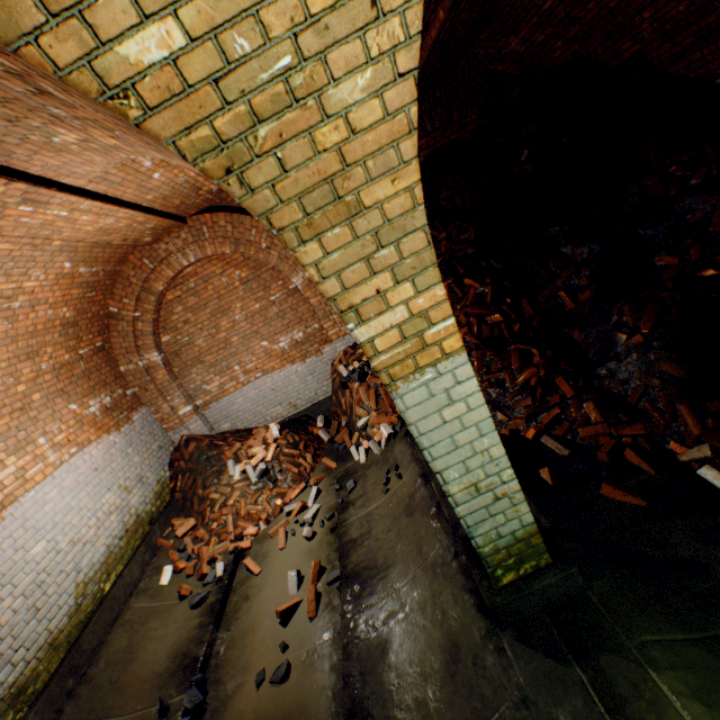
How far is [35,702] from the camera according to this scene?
354 centimetres

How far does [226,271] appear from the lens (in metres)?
7.01

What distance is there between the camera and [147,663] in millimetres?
4012

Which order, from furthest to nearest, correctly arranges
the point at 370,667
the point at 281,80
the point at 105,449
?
the point at 105,449
the point at 370,667
the point at 281,80

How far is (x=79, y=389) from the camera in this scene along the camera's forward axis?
18.8ft

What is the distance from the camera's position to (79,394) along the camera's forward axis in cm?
572

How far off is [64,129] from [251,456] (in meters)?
5.54

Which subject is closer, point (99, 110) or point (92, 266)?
point (99, 110)

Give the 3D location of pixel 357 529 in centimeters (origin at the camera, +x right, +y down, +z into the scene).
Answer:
(-3, 208, 441)

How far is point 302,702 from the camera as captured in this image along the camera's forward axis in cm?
307

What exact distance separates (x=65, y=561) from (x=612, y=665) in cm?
566

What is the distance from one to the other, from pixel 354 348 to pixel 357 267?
5054 millimetres

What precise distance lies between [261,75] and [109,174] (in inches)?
134

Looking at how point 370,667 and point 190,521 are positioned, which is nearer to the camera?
point 370,667

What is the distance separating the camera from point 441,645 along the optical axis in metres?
2.68

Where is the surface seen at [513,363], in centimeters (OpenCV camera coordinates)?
(197, 5, 461)

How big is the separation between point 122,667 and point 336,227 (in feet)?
17.4

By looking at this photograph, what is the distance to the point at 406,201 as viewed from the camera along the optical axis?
1.62 meters

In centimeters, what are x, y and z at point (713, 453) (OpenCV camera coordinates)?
(310, 82, 315)

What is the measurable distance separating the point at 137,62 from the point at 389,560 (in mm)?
4080

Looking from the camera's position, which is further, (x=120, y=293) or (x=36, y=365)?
(x=120, y=293)

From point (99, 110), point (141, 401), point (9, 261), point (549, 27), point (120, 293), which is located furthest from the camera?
point (141, 401)

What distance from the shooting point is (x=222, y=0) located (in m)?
1.11
